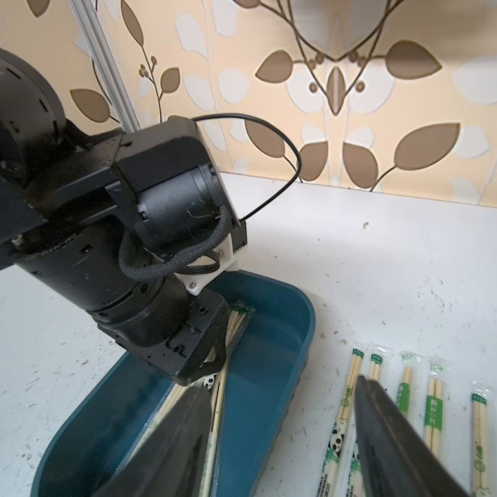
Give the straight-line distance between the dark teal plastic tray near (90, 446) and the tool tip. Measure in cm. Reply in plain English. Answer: 26.2 cm in a straight line.
